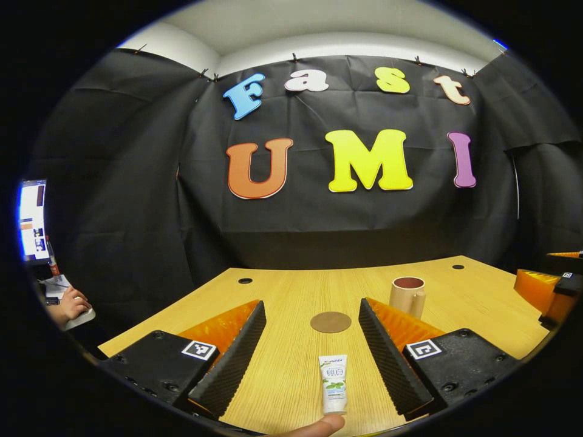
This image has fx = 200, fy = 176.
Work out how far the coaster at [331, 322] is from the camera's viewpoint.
About 34.8 cm.

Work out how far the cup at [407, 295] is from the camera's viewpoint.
About 28.4 cm.

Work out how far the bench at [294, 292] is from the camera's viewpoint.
About 52.0 cm.

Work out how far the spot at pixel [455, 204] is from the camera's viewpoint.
About 59.6 cm.

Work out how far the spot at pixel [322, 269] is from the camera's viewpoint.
About 71.9 cm.

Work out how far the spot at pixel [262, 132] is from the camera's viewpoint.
About 75.8 cm.

